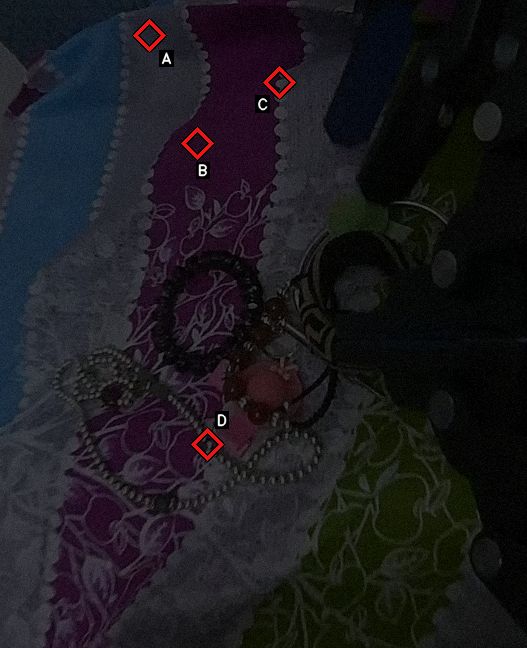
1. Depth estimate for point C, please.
About 20.9cm.
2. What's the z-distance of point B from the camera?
About 22.3cm.
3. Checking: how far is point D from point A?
About 24.6cm.
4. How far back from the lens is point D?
About 16.2cm.
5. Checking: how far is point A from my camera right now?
About 25.1cm.
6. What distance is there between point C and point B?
About 5.1cm.
